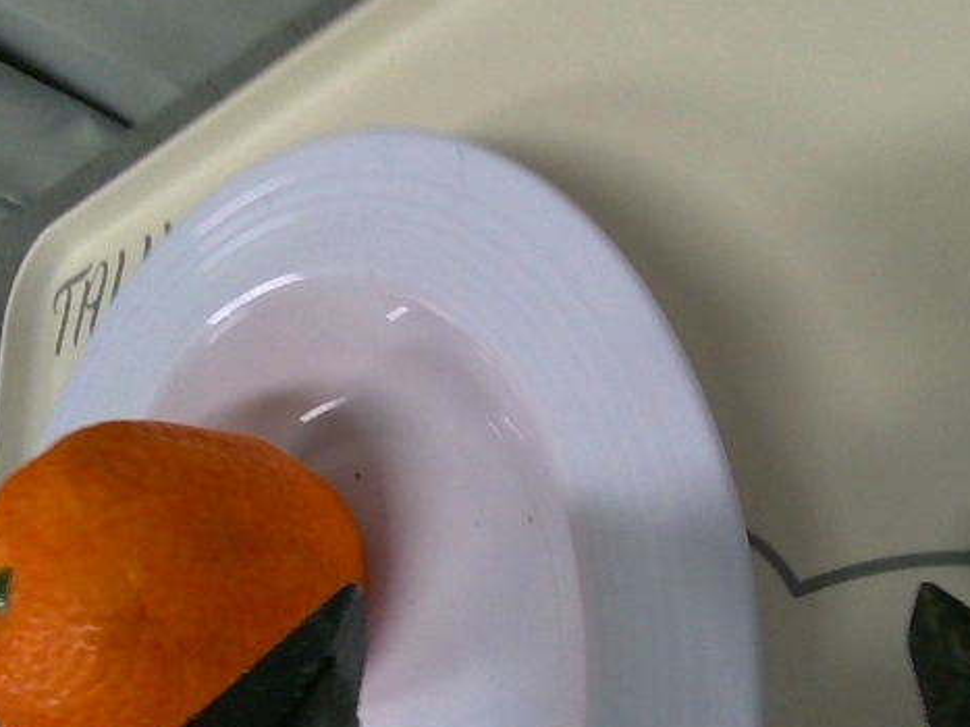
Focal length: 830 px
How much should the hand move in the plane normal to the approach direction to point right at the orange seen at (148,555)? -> Left 80mm, down 24mm.
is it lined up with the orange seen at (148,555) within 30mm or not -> Nope.
